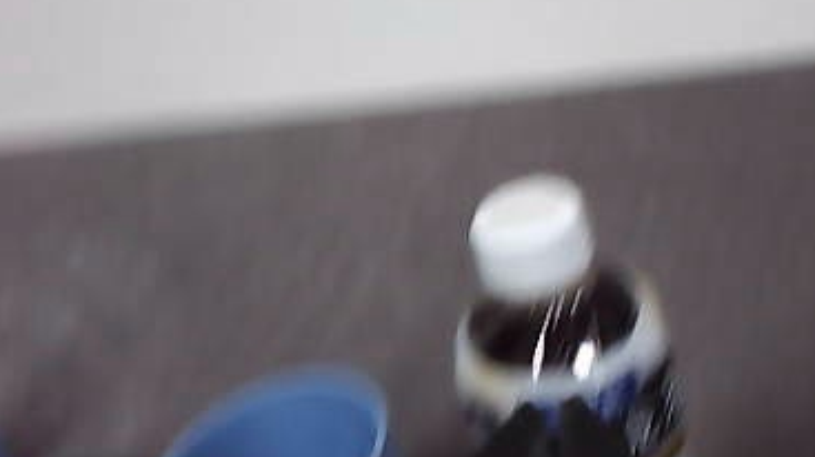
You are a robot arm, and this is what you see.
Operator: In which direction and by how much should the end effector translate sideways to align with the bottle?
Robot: Right: 4 millimeters.
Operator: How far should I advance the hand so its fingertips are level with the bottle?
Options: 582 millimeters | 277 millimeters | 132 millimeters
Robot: 132 millimeters
